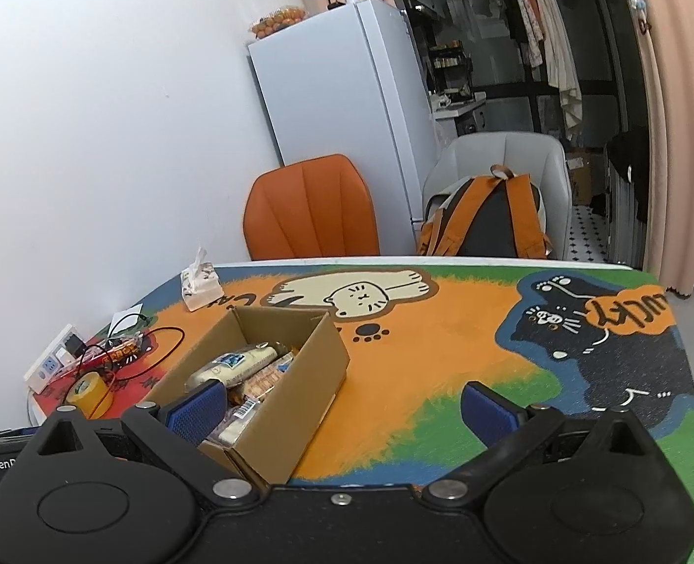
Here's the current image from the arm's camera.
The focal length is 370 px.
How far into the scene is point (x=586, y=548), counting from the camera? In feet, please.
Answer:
0.1
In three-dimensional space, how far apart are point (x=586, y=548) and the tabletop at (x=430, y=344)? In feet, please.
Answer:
1.5
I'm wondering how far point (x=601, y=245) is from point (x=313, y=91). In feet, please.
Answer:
6.2
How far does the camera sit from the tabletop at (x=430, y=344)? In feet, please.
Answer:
1.6
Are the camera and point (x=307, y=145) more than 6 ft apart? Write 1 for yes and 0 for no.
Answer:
0
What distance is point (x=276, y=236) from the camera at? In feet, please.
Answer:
4.4
